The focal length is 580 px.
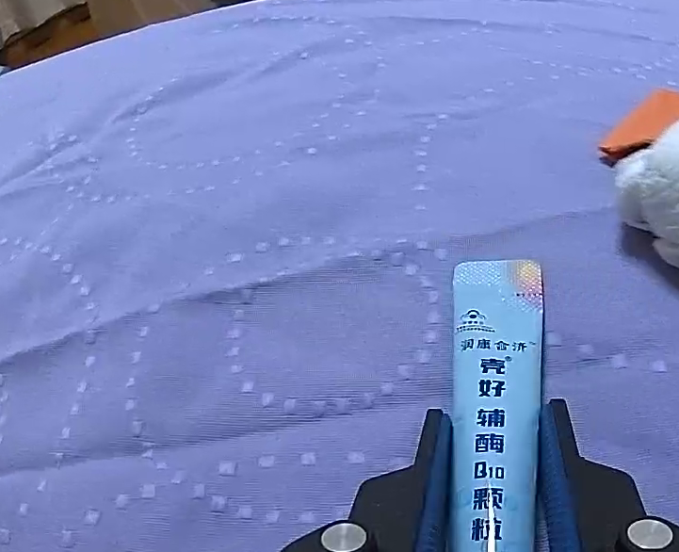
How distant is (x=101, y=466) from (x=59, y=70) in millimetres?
280

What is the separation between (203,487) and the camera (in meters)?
0.13

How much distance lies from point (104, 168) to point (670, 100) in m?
0.23

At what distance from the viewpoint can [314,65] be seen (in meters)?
0.25

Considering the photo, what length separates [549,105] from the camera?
204mm

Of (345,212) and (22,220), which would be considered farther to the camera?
(22,220)

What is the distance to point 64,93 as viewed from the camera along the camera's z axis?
0.961 ft

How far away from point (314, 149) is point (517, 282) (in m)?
0.10

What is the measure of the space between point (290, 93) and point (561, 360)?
0.16 m

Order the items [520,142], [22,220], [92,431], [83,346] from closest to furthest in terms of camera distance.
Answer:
[92,431], [83,346], [520,142], [22,220]

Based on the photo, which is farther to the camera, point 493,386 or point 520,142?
point 520,142

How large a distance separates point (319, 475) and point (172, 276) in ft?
0.27

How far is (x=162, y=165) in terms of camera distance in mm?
219

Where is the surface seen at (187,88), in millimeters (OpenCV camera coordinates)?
(-76, -87, 259)

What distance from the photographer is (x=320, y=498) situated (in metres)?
0.12

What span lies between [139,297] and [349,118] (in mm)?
103

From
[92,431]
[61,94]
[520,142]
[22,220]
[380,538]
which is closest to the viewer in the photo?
[380,538]

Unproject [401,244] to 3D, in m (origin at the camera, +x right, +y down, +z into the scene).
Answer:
(0.018, -0.009, 0.168)

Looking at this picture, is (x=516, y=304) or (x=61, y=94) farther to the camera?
(x=61, y=94)

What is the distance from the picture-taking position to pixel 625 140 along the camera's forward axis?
17.2cm

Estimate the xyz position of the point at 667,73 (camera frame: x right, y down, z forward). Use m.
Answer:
(0.137, -0.090, 0.210)

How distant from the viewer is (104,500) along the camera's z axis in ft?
0.43

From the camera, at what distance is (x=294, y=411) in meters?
0.14
